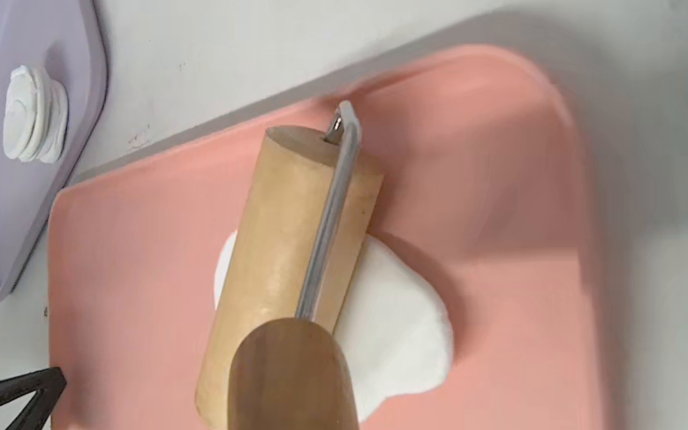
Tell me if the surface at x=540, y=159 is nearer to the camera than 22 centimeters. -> yes
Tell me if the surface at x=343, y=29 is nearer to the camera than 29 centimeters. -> yes
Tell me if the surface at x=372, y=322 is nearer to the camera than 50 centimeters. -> yes
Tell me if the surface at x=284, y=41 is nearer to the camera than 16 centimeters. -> no
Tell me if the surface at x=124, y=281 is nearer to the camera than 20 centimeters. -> no
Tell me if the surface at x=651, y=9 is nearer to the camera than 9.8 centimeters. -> no
